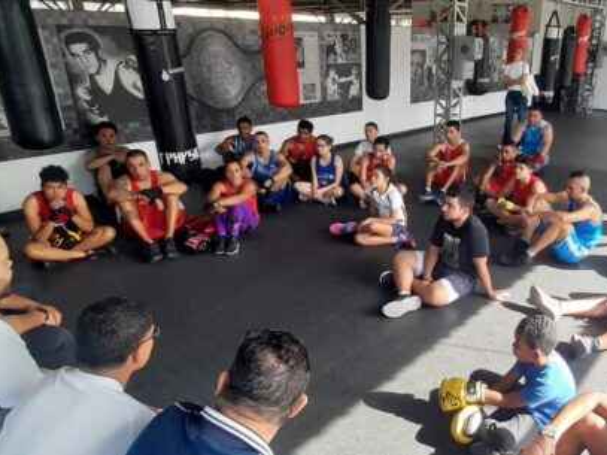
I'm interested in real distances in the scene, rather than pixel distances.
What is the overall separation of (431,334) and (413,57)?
21.7 ft

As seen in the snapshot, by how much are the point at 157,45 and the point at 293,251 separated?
6.28ft

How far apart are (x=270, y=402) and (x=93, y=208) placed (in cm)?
511

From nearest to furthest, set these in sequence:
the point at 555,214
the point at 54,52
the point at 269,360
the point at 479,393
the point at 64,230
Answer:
the point at 269,360, the point at 479,393, the point at 555,214, the point at 64,230, the point at 54,52

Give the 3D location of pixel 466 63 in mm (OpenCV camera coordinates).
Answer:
(2254, -2285, 6888)

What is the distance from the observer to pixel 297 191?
586 cm

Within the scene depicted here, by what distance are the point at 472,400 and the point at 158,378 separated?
1.71 m

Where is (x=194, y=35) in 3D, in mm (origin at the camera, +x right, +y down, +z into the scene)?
(-1191, -2233, 6450)

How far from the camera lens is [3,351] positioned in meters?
1.72

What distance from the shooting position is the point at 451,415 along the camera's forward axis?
8.24ft

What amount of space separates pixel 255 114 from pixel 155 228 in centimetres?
295

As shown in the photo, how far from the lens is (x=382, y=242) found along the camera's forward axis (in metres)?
4.63

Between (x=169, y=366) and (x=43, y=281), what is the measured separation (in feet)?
5.68

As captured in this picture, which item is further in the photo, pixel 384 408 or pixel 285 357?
pixel 384 408

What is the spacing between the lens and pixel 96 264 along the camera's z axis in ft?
15.2

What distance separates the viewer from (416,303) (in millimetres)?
3477

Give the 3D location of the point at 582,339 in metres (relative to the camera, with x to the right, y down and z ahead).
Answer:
(1.63, 0.66, 2.77)

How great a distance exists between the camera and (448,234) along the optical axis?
346 centimetres

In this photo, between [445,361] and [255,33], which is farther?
[255,33]

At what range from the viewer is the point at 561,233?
3868 mm

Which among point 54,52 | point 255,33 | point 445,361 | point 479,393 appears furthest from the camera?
point 255,33

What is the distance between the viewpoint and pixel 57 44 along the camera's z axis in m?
5.63
